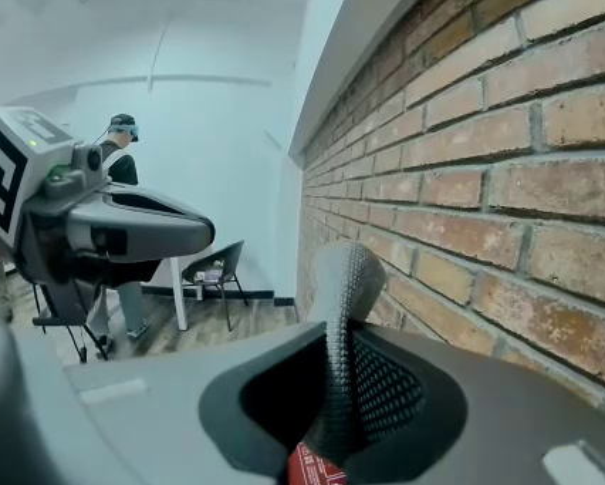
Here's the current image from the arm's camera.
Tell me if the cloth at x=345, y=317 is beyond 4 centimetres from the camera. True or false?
true
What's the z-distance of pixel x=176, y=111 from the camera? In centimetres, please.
172.7 centimetres
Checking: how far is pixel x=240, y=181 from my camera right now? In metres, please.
1.934 metres
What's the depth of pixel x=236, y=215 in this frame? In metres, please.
2.003 metres
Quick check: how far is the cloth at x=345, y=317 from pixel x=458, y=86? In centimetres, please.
32.0 centimetres
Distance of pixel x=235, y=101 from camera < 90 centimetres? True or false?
false
